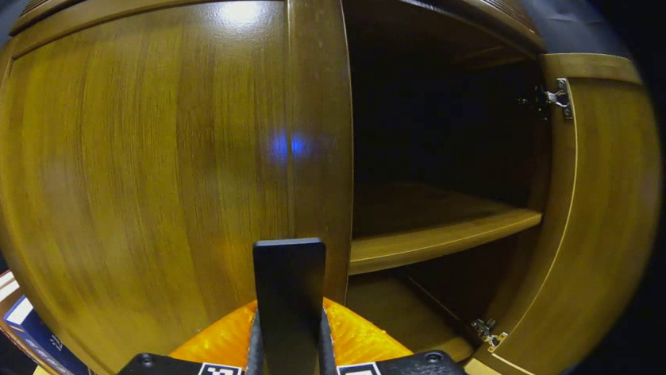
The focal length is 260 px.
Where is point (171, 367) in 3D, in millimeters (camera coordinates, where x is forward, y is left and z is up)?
(49, 49, -67)

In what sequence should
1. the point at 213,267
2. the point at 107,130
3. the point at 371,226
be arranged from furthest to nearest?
1. the point at 371,226
2. the point at 213,267
3. the point at 107,130

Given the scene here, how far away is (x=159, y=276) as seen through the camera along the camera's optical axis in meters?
0.10

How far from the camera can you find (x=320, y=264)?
0.10 meters

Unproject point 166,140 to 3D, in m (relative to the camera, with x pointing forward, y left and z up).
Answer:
(0.091, 0.071, 0.024)

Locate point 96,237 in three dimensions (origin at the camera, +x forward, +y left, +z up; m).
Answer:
(0.085, 0.120, -0.029)

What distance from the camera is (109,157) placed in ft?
0.27

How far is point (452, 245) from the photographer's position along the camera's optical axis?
15.7 cm

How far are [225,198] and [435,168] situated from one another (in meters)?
0.36

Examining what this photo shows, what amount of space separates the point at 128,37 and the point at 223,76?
5.9 centimetres

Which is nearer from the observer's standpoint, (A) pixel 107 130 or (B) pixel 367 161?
(A) pixel 107 130

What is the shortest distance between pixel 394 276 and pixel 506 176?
0.38m

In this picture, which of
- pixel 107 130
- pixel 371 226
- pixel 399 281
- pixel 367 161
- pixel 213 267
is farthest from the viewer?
pixel 399 281

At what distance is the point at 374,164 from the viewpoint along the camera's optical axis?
0.42 metres

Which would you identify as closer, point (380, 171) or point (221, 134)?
point (221, 134)

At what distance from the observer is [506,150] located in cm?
25.3

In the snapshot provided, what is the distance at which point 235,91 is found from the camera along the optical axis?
0.10m

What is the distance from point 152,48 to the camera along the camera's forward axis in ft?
0.25

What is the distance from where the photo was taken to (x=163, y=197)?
3.77 inches

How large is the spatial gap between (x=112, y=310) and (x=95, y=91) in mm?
146

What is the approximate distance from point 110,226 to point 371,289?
50.5 cm

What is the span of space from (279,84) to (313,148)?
36 mm
